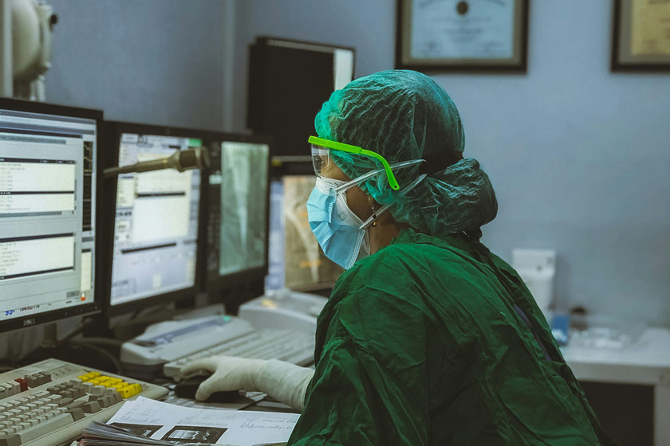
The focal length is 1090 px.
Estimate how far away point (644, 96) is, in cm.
299.3
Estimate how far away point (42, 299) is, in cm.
179.2
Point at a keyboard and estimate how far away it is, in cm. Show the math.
Position in the image: (256, 350)
Edges: (163, 367), (313, 341)
Size in the image = sqrt((313 - 163)**2 + (367 - 341)**2) = 152 px
True size ~ 29.2 cm
Depth = focal length * true size / size in the image = 1090 * 29.2 / 152 = 209.4 cm
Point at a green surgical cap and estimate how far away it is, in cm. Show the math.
Position in the image: (410, 137)
Edges: (348, 84), (480, 226)
Size in the image = sqrt((480 - 348)**2 + (226 - 84)**2) = 194 px
True size ~ 29.4 cm
Depth = focal length * true size / size in the image = 1090 * 29.4 / 194 = 165.2 cm
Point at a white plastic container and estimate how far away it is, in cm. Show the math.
Position in the image: (537, 275)
Edges: (528, 249), (550, 321)
Size in the image = sqrt((550 - 528)**2 + (321 - 249)**2) = 75 px
True size ~ 20.6 cm
Depth = focal length * true size / size in the image = 1090 * 20.6 / 75 = 299.4 cm
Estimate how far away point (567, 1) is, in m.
3.005
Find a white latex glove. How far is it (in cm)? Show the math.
Position in the image: (253, 377)
Edges: (181, 369), (309, 382)
Size in the image = sqrt((309 - 181)**2 + (382 - 369)**2) = 129 px
True size ~ 21.2 cm
Depth = focal length * true size / size in the image = 1090 * 21.2 / 129 = 179.1 cm
